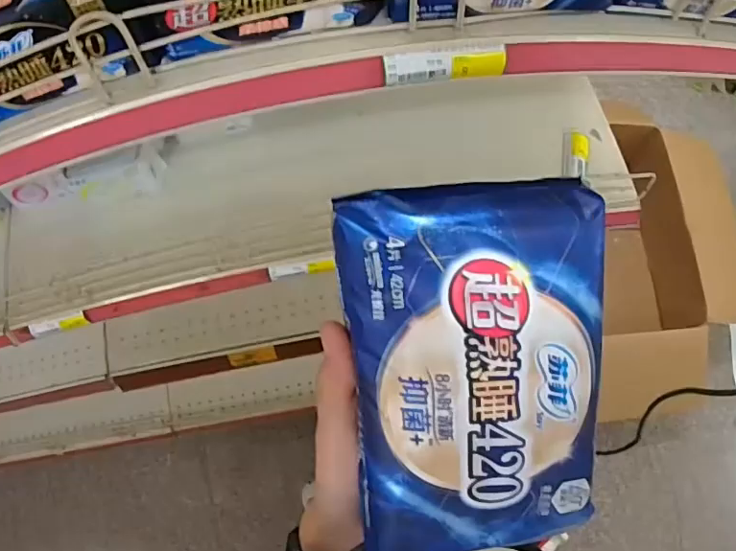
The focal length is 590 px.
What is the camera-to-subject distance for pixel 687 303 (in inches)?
50.98

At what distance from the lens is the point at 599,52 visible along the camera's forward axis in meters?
0.367

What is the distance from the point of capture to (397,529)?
216 mm

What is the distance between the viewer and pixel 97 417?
3.875ft

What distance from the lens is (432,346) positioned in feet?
0.635

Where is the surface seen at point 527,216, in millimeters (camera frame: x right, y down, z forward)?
(53, -21, 193)

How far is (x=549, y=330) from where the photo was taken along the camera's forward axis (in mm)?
196

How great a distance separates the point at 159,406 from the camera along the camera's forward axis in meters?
1.210

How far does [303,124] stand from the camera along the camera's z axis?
684mm

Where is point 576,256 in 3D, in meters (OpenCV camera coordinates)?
(0.072, -0.008, 0.196)

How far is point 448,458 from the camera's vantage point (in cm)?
20.4
